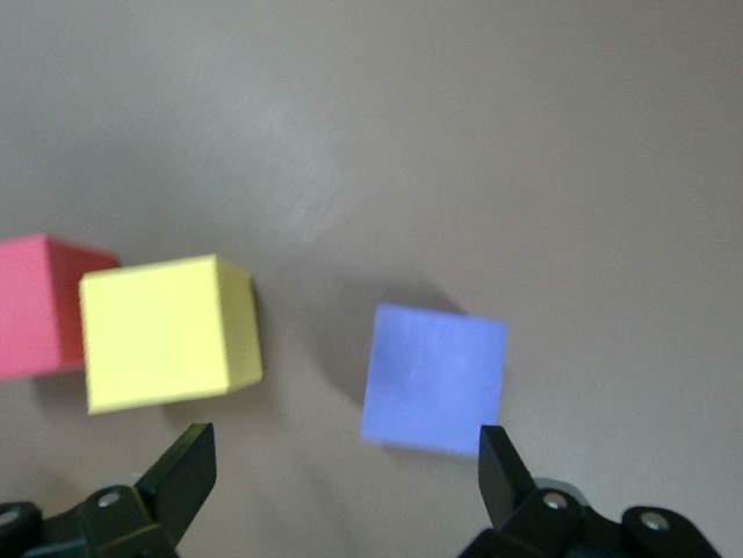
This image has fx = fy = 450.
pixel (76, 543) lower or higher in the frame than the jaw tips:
lower
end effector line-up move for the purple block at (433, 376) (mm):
36 right, 18 up
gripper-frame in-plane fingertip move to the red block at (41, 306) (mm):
142 left, 48 up
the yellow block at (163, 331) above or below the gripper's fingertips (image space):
above
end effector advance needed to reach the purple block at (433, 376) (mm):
39
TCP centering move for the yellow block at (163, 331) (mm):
85 left, 37 up
